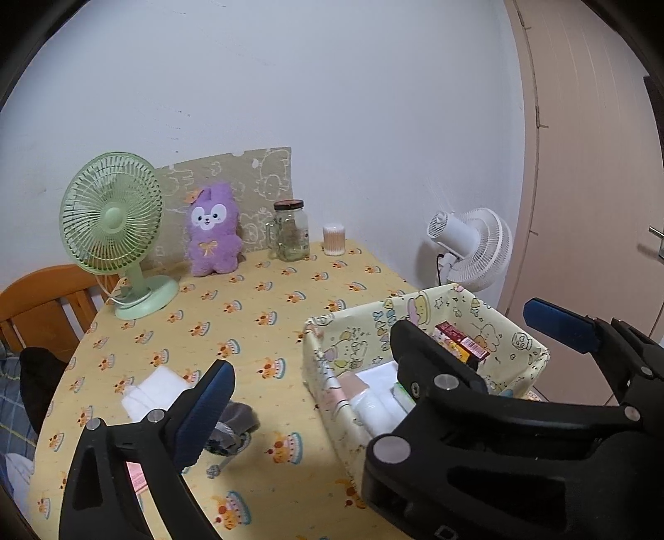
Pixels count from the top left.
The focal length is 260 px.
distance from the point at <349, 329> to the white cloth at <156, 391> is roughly 0.239 metres
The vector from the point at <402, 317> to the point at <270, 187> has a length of 0.522 metres.
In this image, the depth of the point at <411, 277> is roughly 0.929 metres.
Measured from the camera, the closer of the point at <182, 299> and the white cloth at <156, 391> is the white cloth at <156, 391>.
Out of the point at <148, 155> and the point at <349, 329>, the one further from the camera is the point at <148, 155>.
